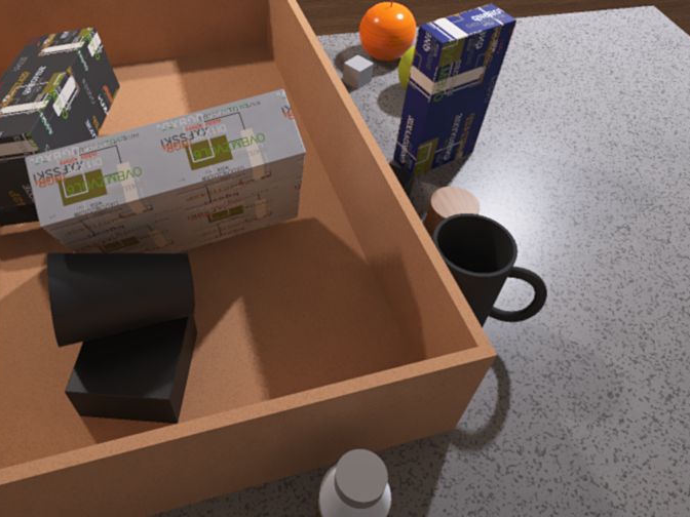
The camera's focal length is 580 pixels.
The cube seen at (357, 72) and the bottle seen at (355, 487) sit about 0.563 metres from each other.
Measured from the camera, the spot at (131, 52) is 0.758 metres away.
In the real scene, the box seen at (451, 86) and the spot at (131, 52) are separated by 0.437 metres, point to point.
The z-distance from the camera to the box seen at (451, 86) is 0.593 metres.
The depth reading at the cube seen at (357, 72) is 0.754 metres.
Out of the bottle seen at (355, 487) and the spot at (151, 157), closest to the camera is the bottle seen at (355, 487).
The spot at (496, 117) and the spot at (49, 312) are 0.569 metres apart.
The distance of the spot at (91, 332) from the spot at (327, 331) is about 0.203 metres.
